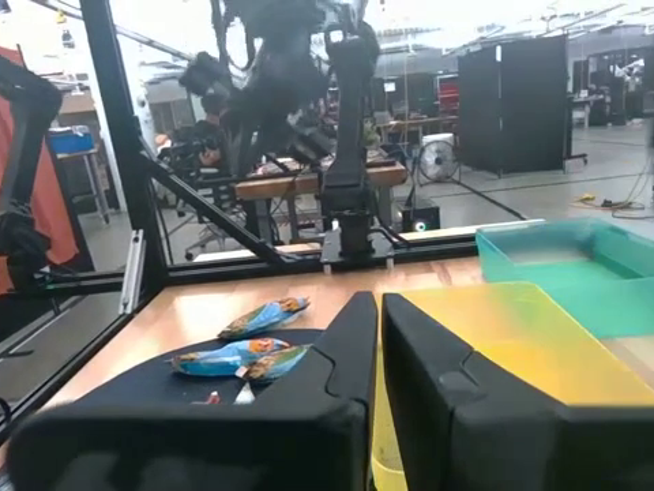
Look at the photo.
Quick check: fingertips to the teal plastic tray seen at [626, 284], along the approach axis, how far? No need to be exact.
~12 inches
left or right of the gripper, the teal plastic tray?
Right
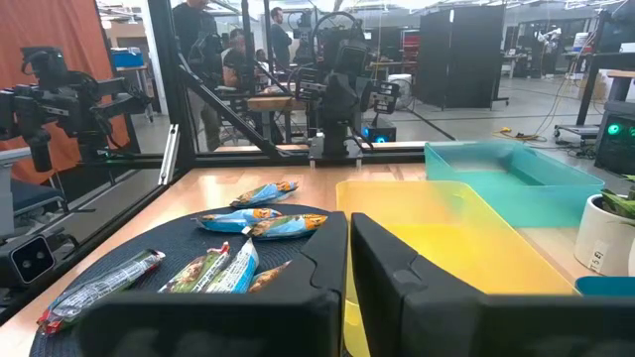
Quick check: fingertips to the teal plastic tray seen at [532, 187], along the approach axis, how far? No need to be exact.
~12 inches
left or right of the gripper, the teal plastic tray seen at [532, 187]?
Right
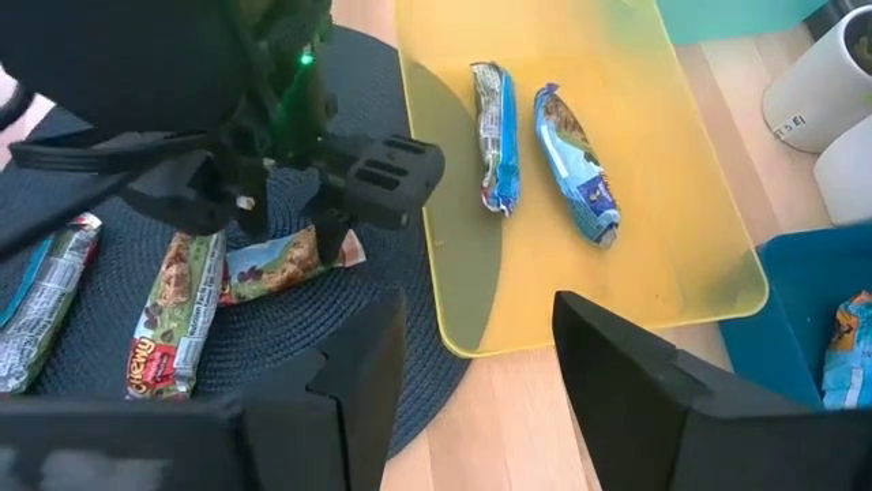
Quick check: fingertips to the blue tray seen at [815, 261], along the approach axis, how far? No need to be exact.
~7 inches
left or right of the gripper, the yellow tray seen at [676, 277]?
Right
